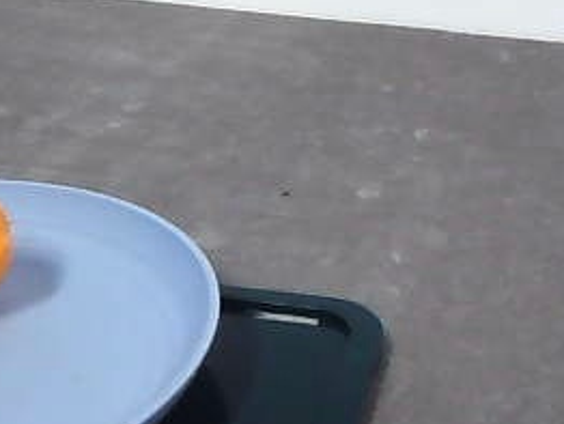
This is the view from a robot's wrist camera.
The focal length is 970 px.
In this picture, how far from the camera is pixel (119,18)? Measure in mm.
740 millimeters.

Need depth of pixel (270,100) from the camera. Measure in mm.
600 millimeters.

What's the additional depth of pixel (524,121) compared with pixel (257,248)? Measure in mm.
138 millimeters.

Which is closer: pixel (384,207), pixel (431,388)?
Pixel (431,388).

